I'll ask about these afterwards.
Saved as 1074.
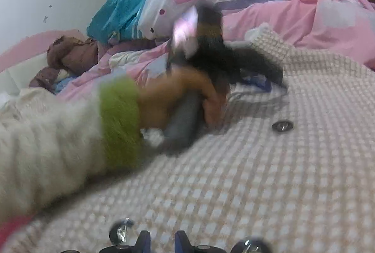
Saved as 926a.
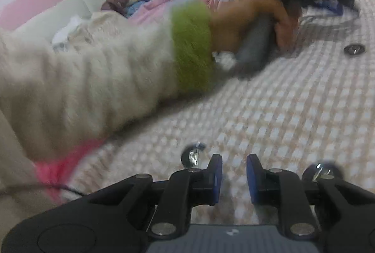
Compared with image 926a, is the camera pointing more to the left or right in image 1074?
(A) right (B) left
A
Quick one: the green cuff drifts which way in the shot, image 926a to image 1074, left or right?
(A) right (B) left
B
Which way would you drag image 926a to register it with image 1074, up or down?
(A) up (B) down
B
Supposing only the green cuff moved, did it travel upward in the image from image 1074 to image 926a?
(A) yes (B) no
A
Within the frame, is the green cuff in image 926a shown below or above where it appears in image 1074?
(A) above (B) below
A
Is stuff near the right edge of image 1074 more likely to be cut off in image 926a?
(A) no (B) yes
B
